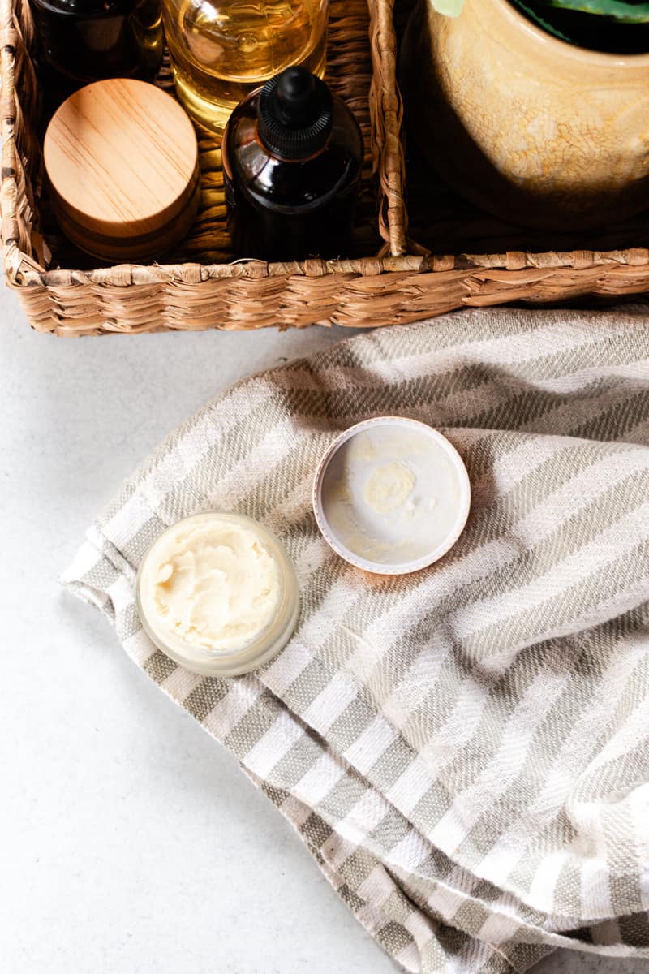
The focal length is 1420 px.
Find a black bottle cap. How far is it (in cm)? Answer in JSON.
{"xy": [295, 114], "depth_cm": 45.8}
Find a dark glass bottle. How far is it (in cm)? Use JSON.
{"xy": [291, 170], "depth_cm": 48.9}
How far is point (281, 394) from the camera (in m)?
0.553
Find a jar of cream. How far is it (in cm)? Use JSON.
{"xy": [218, 594], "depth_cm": 52.9}
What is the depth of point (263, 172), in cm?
49.4
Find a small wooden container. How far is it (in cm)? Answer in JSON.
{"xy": [122, 170], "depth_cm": 53.0}
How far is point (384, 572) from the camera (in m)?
0.529
